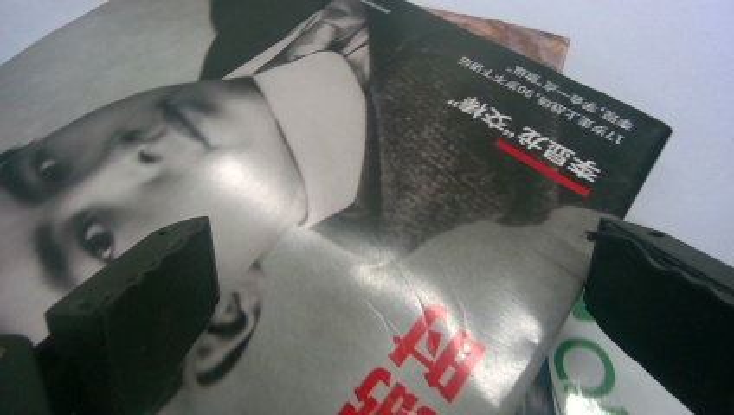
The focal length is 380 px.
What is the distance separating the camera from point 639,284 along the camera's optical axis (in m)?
0.070

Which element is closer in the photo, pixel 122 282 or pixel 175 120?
pixel 122 282

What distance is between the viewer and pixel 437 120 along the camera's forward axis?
0.354ft

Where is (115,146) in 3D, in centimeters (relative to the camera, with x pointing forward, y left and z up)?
(10.7, 7.2, 1.7)

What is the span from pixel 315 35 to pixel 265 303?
0.329ft

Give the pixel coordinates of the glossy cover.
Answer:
[364,260]

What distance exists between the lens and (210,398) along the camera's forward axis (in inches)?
3.00

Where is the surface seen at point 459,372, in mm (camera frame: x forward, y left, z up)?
(88, -22, -39)

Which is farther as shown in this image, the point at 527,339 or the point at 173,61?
the point at 173,61

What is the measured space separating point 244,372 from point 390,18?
129 mm

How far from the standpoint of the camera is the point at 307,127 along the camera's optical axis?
0.357ft

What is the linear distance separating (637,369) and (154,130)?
0.151 metres

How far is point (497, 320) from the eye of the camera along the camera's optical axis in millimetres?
93

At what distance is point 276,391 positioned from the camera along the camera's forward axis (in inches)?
3.01

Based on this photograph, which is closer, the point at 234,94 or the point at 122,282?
the point at 122,282

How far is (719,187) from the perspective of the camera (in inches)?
5.76

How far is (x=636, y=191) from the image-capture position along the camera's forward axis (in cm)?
9.4

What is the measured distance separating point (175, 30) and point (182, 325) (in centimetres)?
12.5
